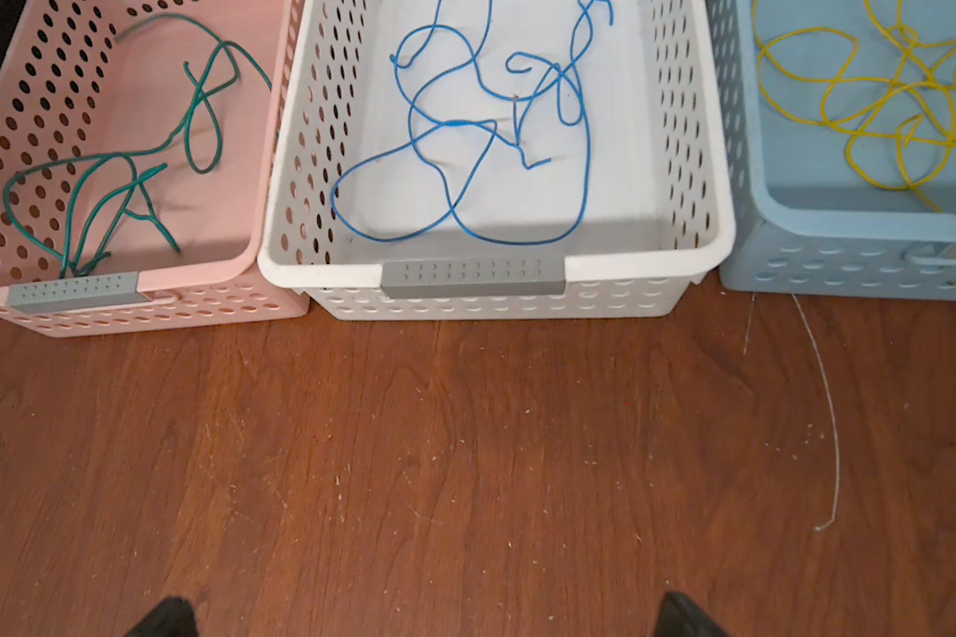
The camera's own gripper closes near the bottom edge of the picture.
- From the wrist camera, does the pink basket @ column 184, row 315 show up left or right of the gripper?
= left
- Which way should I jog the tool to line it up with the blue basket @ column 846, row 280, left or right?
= right
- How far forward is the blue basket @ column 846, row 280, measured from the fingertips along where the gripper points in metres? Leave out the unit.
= 0.163
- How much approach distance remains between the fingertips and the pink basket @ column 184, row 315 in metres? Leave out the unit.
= 0.231
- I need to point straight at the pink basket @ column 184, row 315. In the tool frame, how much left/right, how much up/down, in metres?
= left by 0.150; down by 0.054
